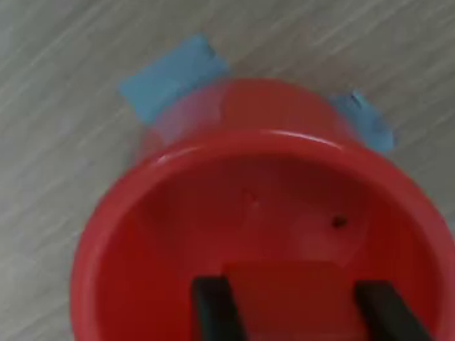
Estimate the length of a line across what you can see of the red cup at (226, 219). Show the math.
Real span: about 8.1 cm
Edges: (88, 221), (440, 216)
Span in pixels = sqrt((440 - 88)^2 + (221 - 216)^2) = 352 px
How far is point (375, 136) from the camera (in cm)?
25.5
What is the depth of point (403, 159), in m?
0.256
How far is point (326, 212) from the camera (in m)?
0.256
